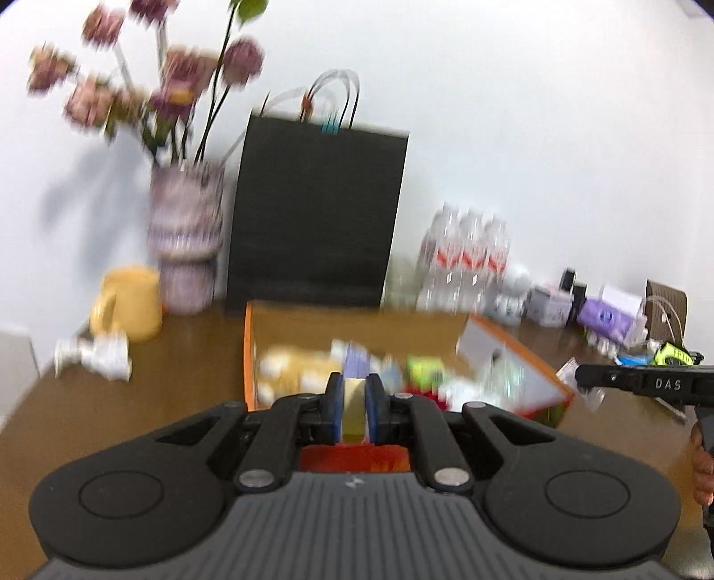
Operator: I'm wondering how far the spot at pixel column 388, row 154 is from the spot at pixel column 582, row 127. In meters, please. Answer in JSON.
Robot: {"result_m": 0.623}
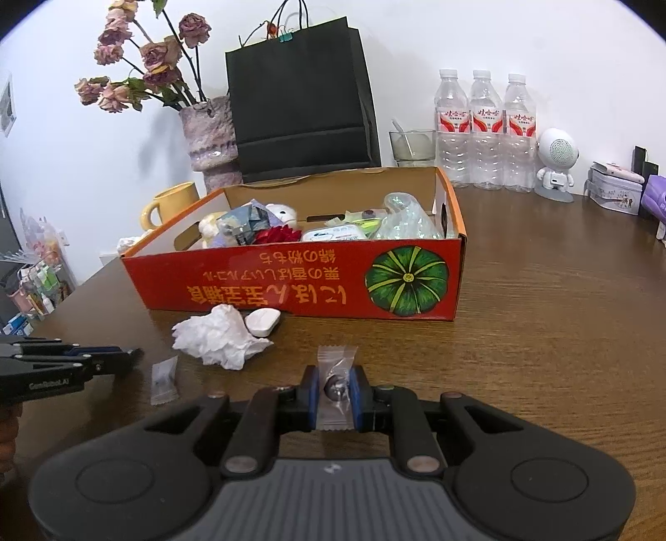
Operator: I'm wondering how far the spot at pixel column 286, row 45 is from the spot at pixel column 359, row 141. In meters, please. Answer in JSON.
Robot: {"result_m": 0.227}
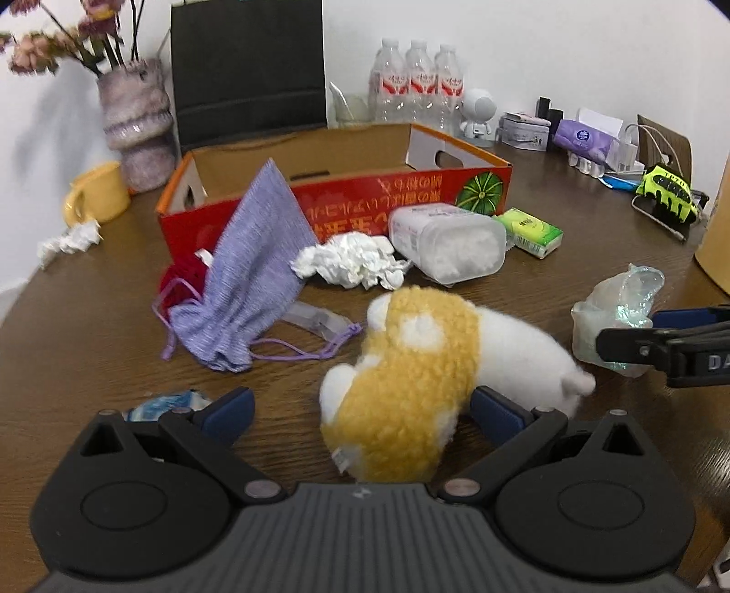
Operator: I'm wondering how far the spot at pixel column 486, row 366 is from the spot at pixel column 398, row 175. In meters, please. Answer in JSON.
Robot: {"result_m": 0.185}
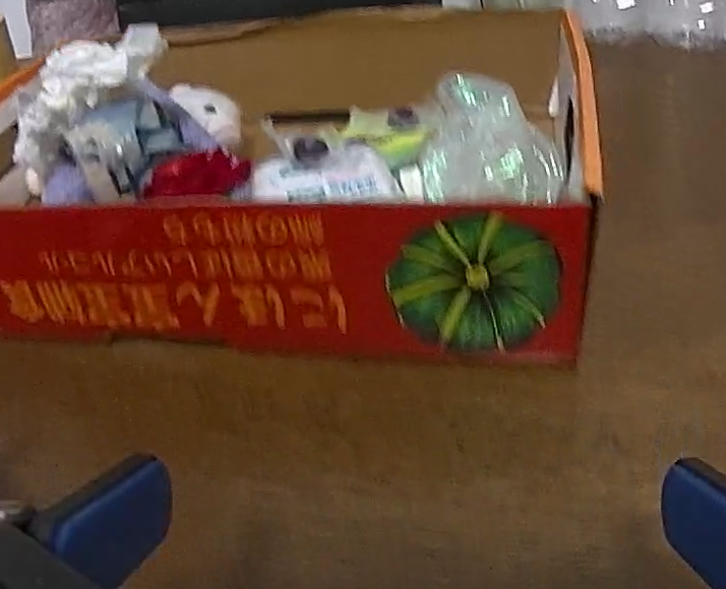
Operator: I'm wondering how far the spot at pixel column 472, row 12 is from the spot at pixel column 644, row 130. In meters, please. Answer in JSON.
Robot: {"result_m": 0.126}
